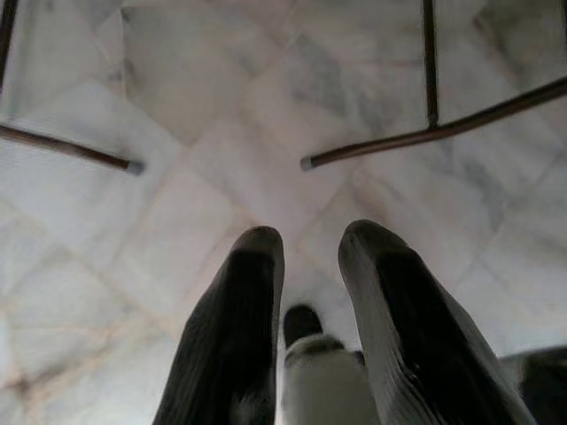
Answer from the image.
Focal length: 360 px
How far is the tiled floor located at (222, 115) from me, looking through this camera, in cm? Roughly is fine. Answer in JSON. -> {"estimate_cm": 73}
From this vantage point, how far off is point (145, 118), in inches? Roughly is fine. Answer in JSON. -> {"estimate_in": 28}
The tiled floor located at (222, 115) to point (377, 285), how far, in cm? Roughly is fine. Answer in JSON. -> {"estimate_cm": 71}
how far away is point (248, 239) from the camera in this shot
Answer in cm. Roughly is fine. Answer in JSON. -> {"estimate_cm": 9}
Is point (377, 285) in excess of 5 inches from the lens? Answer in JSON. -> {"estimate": false}
